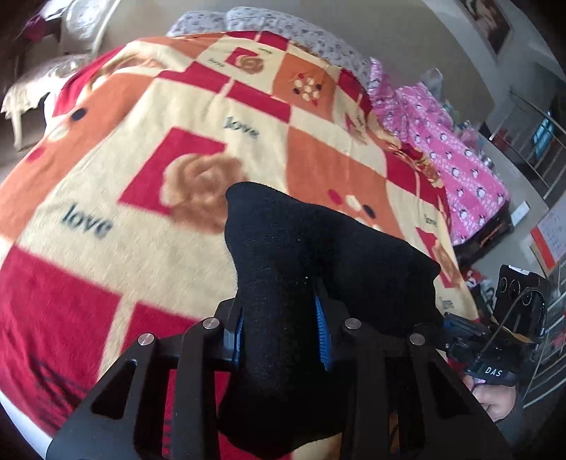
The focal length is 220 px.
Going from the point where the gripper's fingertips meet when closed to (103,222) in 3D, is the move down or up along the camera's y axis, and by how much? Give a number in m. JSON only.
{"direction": "up", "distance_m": 0.042}

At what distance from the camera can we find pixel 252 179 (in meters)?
0.264

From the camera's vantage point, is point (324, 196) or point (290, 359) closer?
point (290, 359)

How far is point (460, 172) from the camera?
2.543 feet

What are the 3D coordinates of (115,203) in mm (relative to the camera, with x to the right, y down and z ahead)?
(-150, -24, 156)

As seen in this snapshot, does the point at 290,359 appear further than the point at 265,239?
No

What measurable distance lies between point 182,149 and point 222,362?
0.250 metres

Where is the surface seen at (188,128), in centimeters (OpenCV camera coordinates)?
(-12.9, -14.5, 26.5)

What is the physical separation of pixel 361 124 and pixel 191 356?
3.438 ft

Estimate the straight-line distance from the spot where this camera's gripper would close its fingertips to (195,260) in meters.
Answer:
0.076

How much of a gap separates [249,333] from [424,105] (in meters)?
1.578

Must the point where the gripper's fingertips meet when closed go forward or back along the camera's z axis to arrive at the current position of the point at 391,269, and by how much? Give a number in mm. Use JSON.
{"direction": "forward", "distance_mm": 26}

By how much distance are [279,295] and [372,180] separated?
39.6 centimetres

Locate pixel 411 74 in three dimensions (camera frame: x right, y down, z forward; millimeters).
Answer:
(965, -1142, 1061)

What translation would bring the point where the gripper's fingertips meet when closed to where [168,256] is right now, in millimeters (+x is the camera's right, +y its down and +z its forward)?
(-87, -14, 24)

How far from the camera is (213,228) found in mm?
192

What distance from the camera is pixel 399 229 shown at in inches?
14.73

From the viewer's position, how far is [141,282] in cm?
13.0

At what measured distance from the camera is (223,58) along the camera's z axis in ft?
1.747

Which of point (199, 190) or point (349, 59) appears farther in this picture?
point (349, 59)

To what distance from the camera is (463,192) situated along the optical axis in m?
0.755

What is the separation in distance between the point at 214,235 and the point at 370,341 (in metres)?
0.154

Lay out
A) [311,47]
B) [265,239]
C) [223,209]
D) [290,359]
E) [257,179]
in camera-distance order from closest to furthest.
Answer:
1. [290,359]
2. [265,239]
3. [223,209]
4. [257,179]
5. [311,47]

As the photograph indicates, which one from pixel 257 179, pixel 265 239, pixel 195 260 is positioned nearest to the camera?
pixel 265 239

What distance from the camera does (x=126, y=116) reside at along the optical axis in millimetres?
223

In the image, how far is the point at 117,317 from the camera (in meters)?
0.106

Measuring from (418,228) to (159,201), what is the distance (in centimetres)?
49.8
